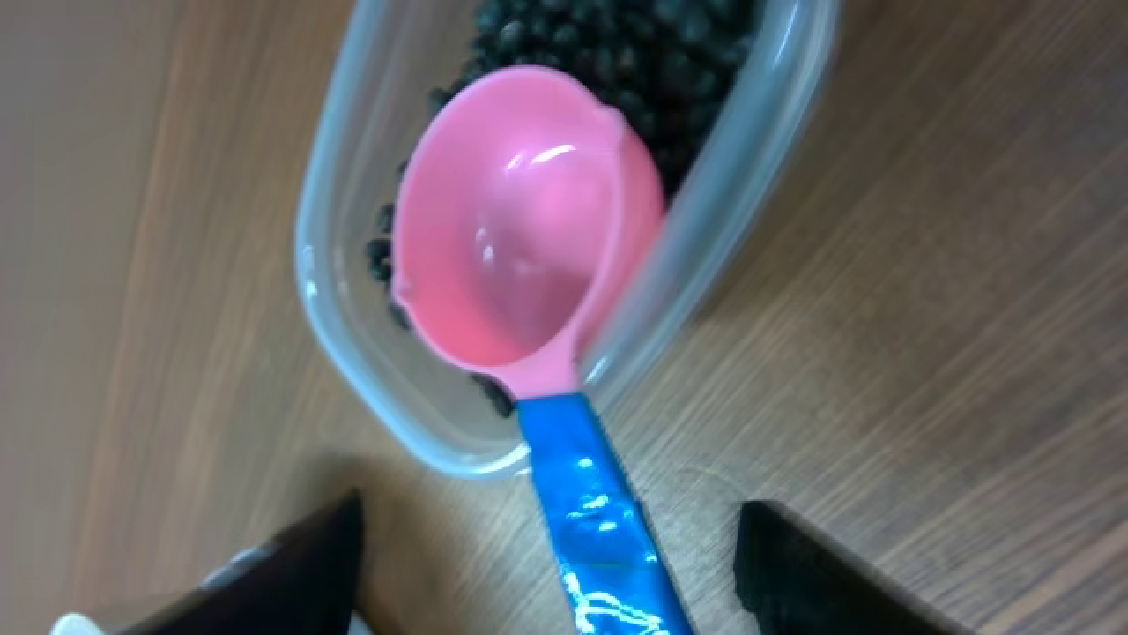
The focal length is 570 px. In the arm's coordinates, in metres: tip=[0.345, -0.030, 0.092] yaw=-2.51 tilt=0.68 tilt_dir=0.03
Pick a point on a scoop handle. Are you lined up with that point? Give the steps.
Scoop handle: at (617, 581)
Spot straight below the gripper: (614, 490)
Offset right in the image ≈ 0.003 m
Offset up in the image ≈ -0.017 m
Image right, in the arm's axes = (cos(yaw), sin(yaw)) = (cos(-2.51), sin(-2.51)) = (-0.807, -0.590)
Image up, in the arm's axes = (-sin(yaw), cos(yaw)) = (0.590, -0.807)
Move = offset right · image right + offset up · image up = 0.003 · (-0.807, -0.590) + (-0.017) · (0.590, -0.807) = (-0.012, 0.012) m
Target = tip + move = (0.345, -0.030) + (-0.012, 0.012) = (0.333, -0.018) m
Length of the move = √((-0.012)² + 0.012²) = 0.017 m
Lined up (within 0.02 m)? 0.017 < 0.02, so yes
